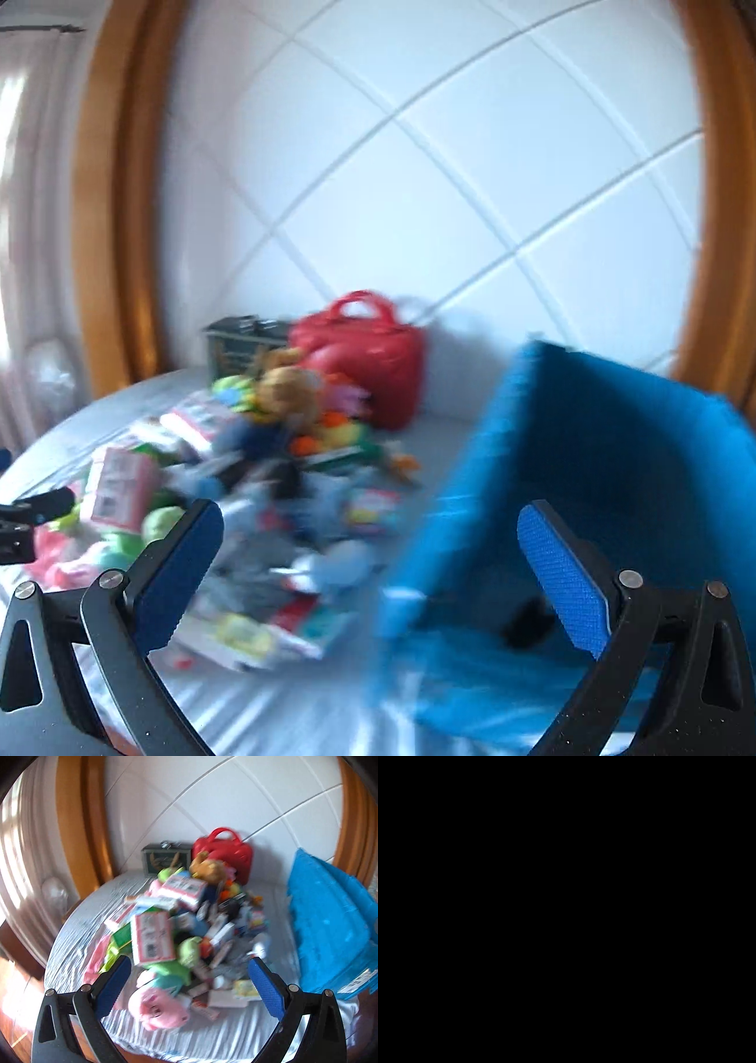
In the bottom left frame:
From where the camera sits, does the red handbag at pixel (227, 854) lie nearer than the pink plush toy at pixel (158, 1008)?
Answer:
no
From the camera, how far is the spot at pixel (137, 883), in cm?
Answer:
76.1
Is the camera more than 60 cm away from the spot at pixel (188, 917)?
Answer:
no
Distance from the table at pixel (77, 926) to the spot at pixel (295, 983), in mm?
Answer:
852
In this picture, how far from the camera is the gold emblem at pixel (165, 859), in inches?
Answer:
28.5
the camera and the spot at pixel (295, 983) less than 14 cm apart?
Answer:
no
